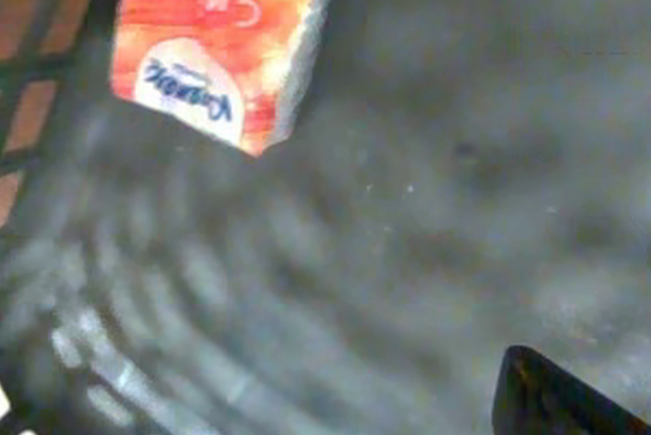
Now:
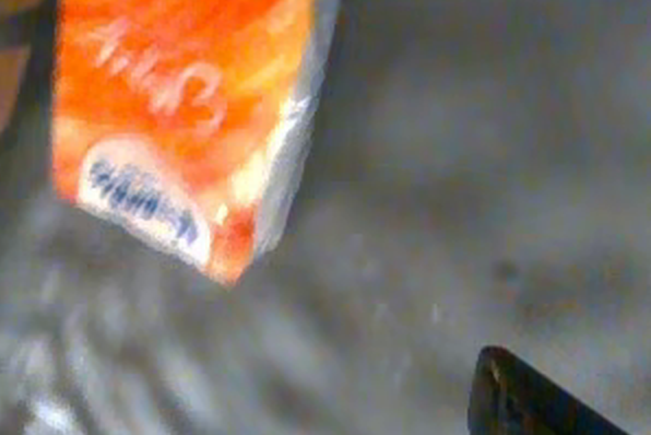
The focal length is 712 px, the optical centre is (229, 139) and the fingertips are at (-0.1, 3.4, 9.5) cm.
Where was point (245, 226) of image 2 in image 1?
[269, 110]
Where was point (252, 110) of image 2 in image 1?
[280, 13]
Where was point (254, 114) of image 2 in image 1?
[281, 17]
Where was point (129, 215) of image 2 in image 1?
[174, 107]
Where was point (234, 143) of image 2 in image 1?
[266, 39]
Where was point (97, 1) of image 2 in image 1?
out of view
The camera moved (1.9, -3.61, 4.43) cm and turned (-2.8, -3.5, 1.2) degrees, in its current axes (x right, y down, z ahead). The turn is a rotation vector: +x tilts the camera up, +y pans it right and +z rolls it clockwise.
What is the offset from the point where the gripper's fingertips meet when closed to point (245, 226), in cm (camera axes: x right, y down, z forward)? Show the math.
Match in image 1: (269, 110)
Lens distortion: small
With the camera's turn undone = (269, 110) rotated by (2.8, 3.5, -1.2) degrees = (312, 73)
Disparity in y = 73 - 226 = -153 px
Pixels from centre = 73 - 139 = -66 px
Depth = (focal length * move down - pixels from centre * move ahead) / disparity = (712 * (-3.61) - (-66) * 4.43) / (-153) = (-2570.32 - (-292.38)) / (-153) = -2277.94 / (-153) = 14.9 cm
Right of the camera = (x - centre x) * depth / focal length = (245 - 229) * 14.9 / 712 = 0.3 cm
Down from the camera = (y - centre y) * depth / focal length = (226 - 139) * 14.9 / 712 = 1.8 cm
From the fingertips = (right, down, depth) - fingertips = (0.3, 1.8, 14.9) - (-0.1, 3.4, 9.5) = (0.4, -1.6, 5.4) cm
Would the fingertips close on that exact spot? no
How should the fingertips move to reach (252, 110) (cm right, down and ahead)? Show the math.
Match in image 1: (280, 13)
Lens distortion: small
With the camera's turn undone = (280, 13) rotated by (2.8, 3.5, -1.2) degrees = (322, -26)
Disparity in y = -26 - 110 = -136 px
Pixels from centre = -26 - 139 = -165 px
Depth = (focal length * move down - pixels from centre * move ahead) / disparity = (712 * (-3.61) - (-165) * 4.43) / (-136) = (-2570.32 - (-730.95)) / (-136) = -1839.37 / (-136) = 13.5 cm
Right of the camera = (x - centre x) * depth / focal length = (252 - 229) * 13.5 / 712 = 0.4 cm
Down from the camera = (y - centre y) * depth / focal length = (110 - 139) * 13.5 / 712 = -0.5 cm
From the fingertips = (right, down, depth) - fingertips = (0.4, -0.5, 13.5) - (-0.1, 3.4, 9.5) = (0.5, -3.9, 4.0) cm
Would the fingertips close on that exact spot? no
